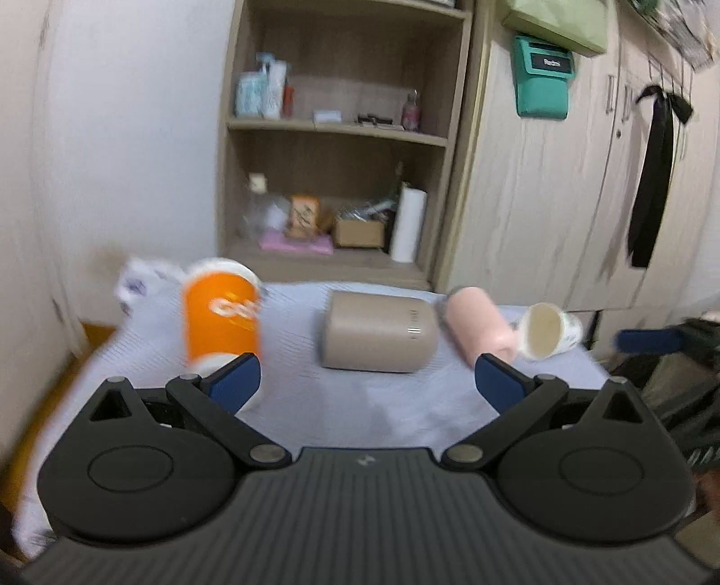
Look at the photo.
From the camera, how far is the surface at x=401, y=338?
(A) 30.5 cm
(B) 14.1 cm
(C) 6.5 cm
(A) 30.5 cm
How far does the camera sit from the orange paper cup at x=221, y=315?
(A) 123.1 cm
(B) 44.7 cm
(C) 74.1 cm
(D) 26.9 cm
(D) 26.9 cm
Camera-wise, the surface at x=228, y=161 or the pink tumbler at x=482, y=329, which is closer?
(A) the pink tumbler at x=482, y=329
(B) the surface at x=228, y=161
(A) the pink tumbler at x=482, y=329
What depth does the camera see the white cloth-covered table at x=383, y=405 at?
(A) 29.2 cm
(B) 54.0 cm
(A) 29.2 cm
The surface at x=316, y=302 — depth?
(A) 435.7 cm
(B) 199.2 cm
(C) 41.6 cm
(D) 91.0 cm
(C) 41.6 cm
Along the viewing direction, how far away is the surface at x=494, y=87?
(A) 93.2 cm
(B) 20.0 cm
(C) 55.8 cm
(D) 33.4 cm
(C) 55.8 cm
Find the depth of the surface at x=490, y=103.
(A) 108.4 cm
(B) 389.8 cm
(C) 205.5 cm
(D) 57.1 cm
(D) 57.1 cm
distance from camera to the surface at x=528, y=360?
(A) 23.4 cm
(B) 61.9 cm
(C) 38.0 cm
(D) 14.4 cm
(C) 38.0 cm
